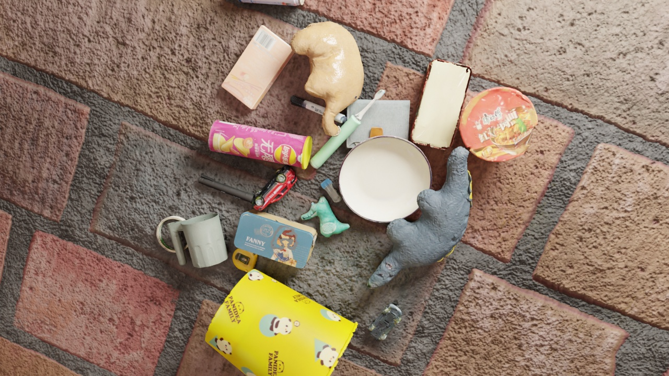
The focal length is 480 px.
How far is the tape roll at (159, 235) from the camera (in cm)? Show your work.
Edge pixels: (171, 215), (171, 252)
Physical span ≈ 8.7 cm
Span in the image = 252 − 215 = 37 px
Distance = focal length × physical span ÷ span in the image = 480 × 8.7 ÷ 37 = 112.9 cm
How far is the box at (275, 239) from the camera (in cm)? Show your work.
Edge pixels: (237, 225), (312, 250)
Physical span ≈ 17.5 cm
Span in the image = √((312 − 237)² + (250 − 225)²) = 79 px
Distance = focal length × physical span ÷ span in the image = 480 × 17.5 ÷ 79 = 106.3 cm
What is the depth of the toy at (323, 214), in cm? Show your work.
Edge pixels: (312, 202), (339, 233)
Physical span ≈ 9.2 cm
Span in the image = √((339 − 312)² + (233 − 202)²) = 41 px
Distance = focal length × physical span ÷ span in the image = 480 × 9.2 ÷ 41 = 107.7 cm
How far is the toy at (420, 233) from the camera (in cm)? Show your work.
Edge pixels: (469, 173), (369, 287)
Physical span ≈ 31.1 cm
Span in the image = √((469 − 369)² + (287 − 173)²) = 152 px
Distance = focal length × physical span ÷ span in the image = 480 × 31.1 ÷ 152 = 98.2 cm
